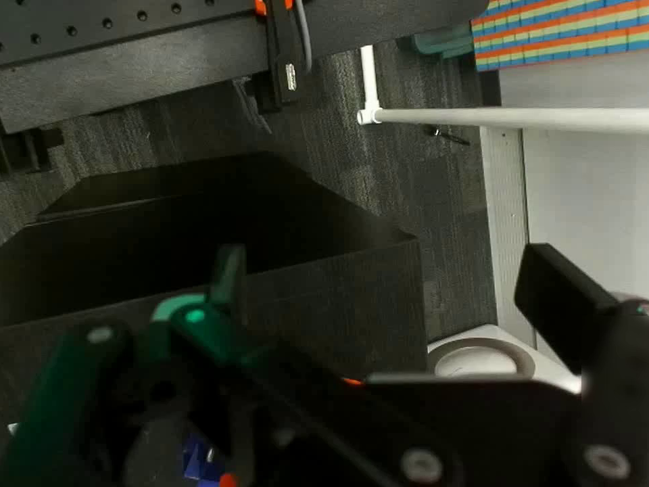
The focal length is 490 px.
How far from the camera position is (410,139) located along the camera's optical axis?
1449 mm

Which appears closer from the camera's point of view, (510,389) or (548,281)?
(510,389)

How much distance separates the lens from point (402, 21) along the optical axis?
421 mm

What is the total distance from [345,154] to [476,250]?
54.9 centimetres

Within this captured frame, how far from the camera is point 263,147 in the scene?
1.352m

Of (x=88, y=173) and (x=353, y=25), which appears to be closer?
(x=353, y=25)

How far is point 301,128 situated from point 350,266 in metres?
0.942

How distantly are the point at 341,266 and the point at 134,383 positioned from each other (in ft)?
1.289

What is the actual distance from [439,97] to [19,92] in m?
1.257

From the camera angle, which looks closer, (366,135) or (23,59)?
(23,59)

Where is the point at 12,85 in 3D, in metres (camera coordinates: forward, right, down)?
(0.360, -0.234, -0.118)

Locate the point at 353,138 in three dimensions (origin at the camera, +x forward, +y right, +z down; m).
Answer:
(1.406, 0.083, -0.300)

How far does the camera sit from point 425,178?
149.6cm

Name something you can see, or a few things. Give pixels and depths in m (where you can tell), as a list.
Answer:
- block (197,460)
- pegboard table (105,75): 0.374 m

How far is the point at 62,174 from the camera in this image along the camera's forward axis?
124.5 centimetres

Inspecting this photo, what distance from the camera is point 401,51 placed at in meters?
1.378

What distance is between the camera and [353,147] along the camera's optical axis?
1.414 m

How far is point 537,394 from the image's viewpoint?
9.2 centimetres
